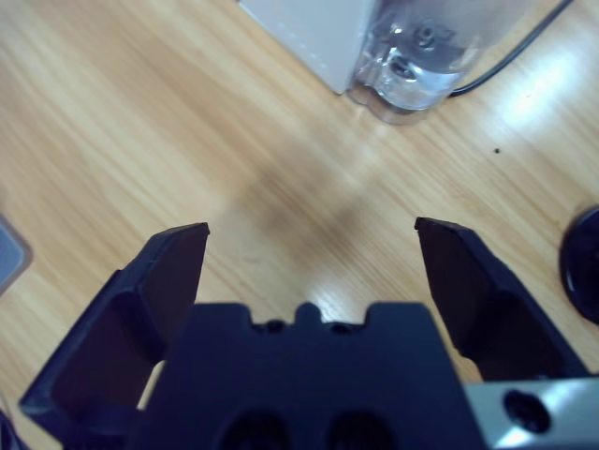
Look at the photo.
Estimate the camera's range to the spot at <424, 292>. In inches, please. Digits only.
9
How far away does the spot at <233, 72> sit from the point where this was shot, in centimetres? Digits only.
24
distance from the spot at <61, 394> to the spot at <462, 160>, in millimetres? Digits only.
281
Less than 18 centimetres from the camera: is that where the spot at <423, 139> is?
no
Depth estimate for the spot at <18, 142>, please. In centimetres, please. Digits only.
22
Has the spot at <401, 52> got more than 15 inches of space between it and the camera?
no
